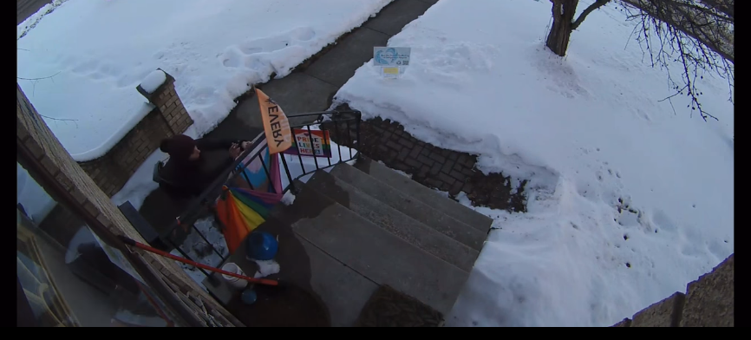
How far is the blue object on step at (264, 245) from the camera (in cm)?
373.8
